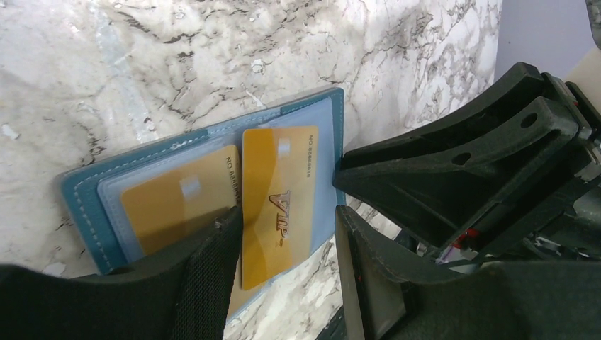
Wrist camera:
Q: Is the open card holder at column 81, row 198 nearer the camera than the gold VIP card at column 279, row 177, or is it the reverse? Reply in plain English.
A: Checking the open card holder at column 81, row 198 against the gold VIP card at column 279, row 177, the one with less depth is the open card holder.
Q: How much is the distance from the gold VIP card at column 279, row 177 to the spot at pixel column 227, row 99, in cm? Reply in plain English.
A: Taking depth into account, the gold VIP card at column 279, row 177 and the spot at pixel column 227, row 99 are 4.8 centimeters apart.
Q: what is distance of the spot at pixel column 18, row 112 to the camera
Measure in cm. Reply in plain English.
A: The spot at pixel column 18, row 112 lies at roughly 9.1 centimeters from the camera.
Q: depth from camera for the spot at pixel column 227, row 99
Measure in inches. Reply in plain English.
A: Relative to the camera, the spot at pixel column 227, row 99 sits at a depth of 5.6 inches.
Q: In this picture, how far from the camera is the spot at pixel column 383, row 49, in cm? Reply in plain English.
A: The z-distance from the camera to the spot at pixel column 383, row 49 is 23.9 centimeters.
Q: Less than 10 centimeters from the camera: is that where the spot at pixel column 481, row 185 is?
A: no
